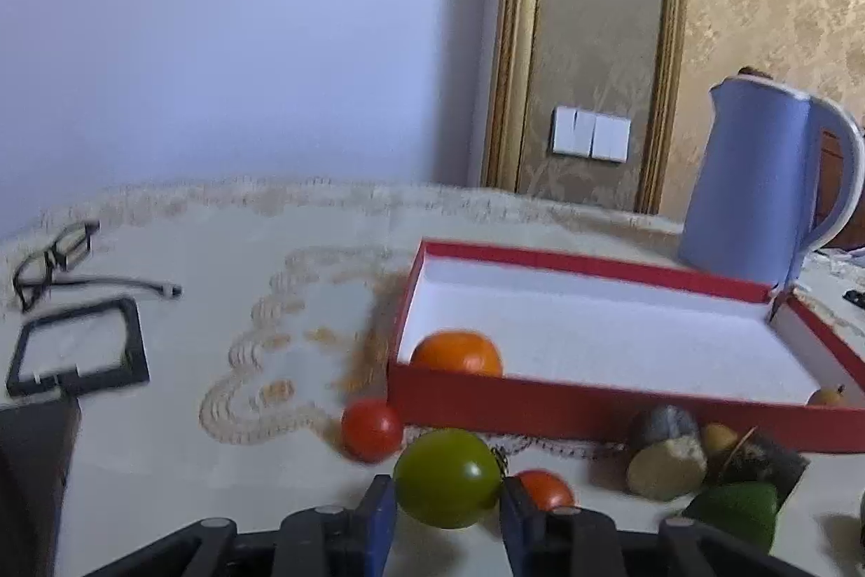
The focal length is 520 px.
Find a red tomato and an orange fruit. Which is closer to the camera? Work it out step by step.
Red tomato: at (370, 424), depth ≈ 21.8 cm
Orange fruit: at (456, 351), depth ≈ 24.7 cm
Depths: 21.8 < 24.7
Closer: red tomato
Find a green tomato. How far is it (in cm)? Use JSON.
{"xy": [448, 474], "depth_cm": 14.2}
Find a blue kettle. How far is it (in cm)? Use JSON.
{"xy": [747, 225], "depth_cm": 48.6}
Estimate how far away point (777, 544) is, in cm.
19.0
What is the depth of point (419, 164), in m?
1.022
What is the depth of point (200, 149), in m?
0.885
